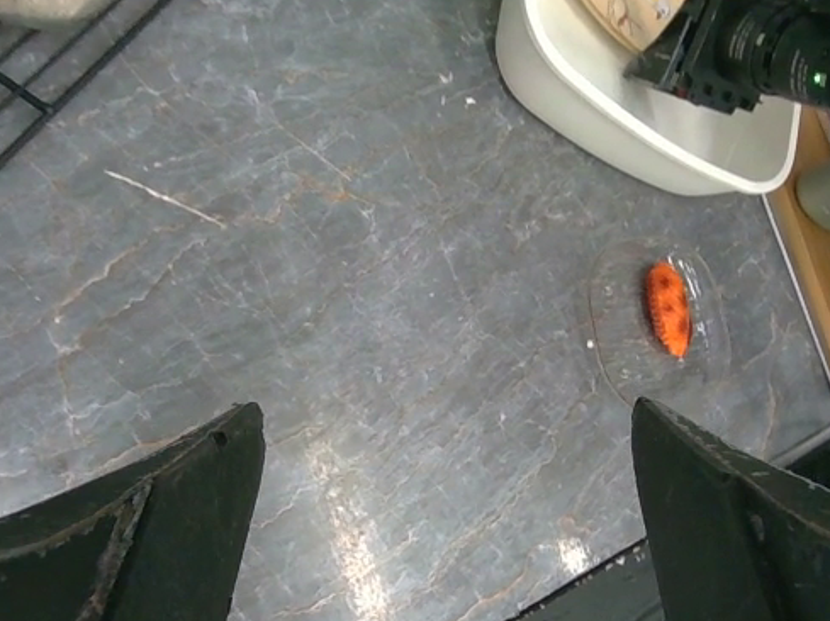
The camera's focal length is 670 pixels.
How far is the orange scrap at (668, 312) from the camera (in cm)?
53.6
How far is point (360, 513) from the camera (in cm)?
40.0
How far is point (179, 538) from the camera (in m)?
0.10
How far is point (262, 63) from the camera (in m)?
0.42
